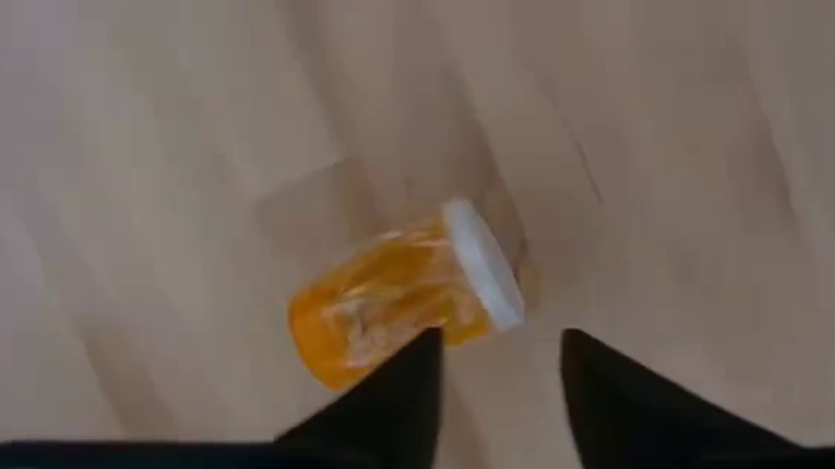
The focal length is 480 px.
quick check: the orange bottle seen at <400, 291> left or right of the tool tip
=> left
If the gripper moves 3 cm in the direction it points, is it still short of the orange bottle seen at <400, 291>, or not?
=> yes
